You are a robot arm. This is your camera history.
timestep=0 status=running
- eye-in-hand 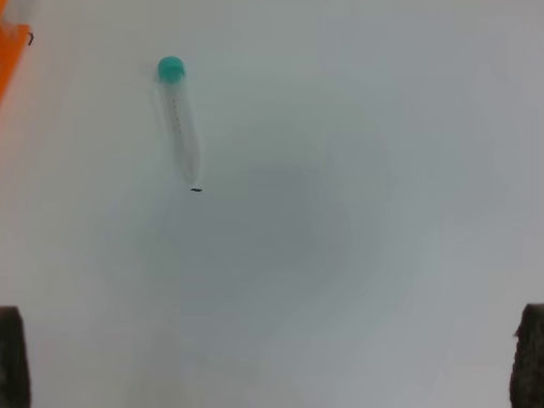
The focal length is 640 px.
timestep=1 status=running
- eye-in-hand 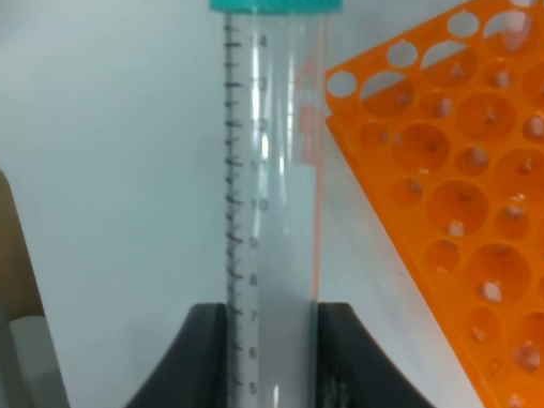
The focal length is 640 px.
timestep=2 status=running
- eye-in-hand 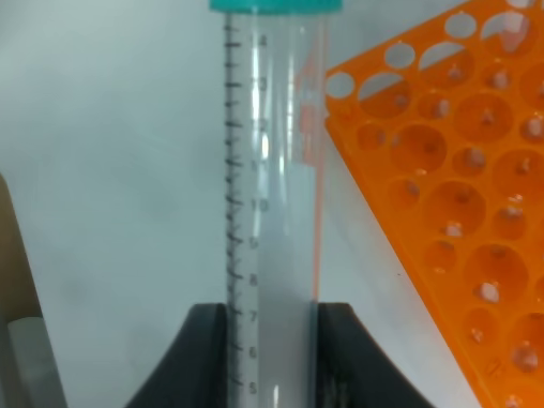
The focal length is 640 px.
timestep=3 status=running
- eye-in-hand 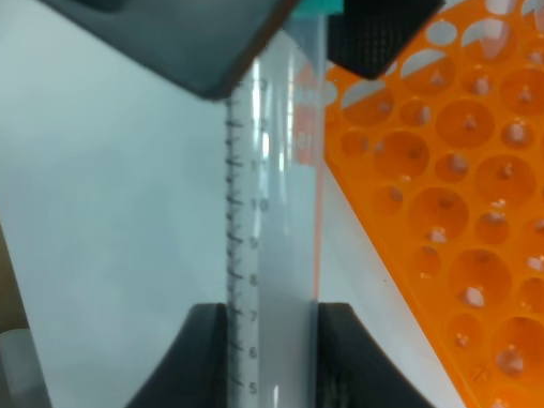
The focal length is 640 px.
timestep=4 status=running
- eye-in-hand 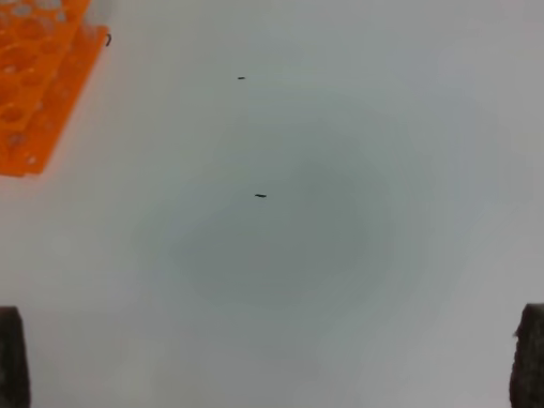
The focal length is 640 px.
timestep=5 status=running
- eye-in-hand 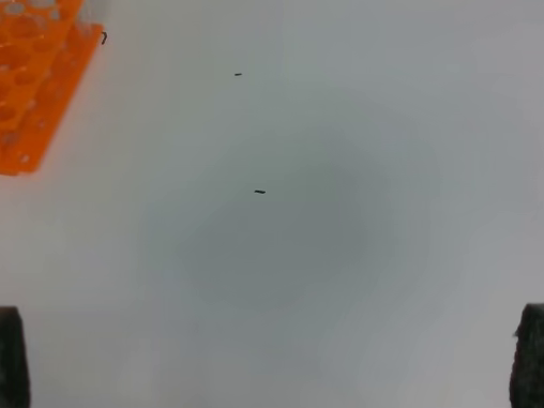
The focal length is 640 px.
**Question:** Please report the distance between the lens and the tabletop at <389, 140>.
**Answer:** 50.5 cm.

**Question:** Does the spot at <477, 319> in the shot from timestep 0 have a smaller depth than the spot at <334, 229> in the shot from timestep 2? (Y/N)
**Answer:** N.

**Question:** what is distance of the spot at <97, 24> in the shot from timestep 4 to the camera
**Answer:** 59.7 cm.

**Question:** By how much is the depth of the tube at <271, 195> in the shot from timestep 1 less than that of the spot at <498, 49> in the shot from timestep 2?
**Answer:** 19.4 cm.

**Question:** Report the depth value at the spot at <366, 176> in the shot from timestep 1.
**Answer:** 28.2 cm.

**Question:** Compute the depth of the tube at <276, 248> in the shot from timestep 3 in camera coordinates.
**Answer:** 11.0 cm.

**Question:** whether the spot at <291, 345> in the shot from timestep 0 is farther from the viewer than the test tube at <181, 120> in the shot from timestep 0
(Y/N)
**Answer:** N.

